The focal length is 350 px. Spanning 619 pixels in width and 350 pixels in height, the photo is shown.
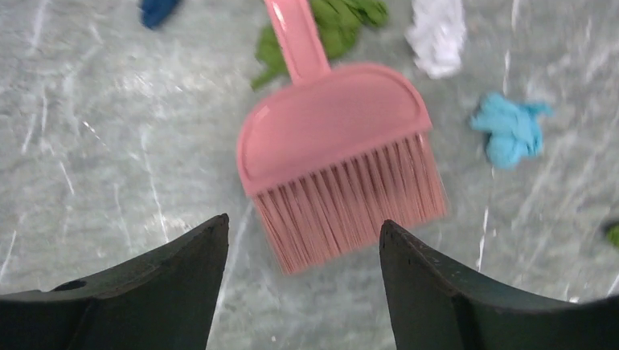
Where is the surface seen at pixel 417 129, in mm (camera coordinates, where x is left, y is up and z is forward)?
(-67, 28, 214)

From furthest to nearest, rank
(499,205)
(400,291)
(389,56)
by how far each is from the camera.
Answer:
(499,205), (389,56), (400,291)

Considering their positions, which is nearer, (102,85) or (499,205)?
(102,85)

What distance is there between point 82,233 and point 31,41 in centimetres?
11.1

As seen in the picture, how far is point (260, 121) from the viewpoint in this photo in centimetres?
20.2

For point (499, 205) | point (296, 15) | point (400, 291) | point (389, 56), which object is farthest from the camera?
point (499, 205)

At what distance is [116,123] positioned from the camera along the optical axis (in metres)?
0.203

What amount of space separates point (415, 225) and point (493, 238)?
6.1 centimetres

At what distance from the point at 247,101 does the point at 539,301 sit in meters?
0.176

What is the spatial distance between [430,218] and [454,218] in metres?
0.019

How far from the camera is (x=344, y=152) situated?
8.29 inches

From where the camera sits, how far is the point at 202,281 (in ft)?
0.382

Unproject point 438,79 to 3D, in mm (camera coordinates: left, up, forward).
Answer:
(-81, 60, 216)

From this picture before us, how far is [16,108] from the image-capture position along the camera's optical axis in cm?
19.6

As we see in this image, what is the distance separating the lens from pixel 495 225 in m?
0.242

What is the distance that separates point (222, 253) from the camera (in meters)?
0.140

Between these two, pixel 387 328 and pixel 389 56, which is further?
pixel 387 328

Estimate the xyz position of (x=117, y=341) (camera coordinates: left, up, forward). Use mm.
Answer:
(38, -33, 69)

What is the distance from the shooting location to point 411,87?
0.207 metres

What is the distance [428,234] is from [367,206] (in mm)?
50

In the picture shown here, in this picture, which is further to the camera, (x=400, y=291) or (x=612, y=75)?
(x=612, y=75)

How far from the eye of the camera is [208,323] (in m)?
0.124

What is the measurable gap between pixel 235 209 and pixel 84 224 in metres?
0.092
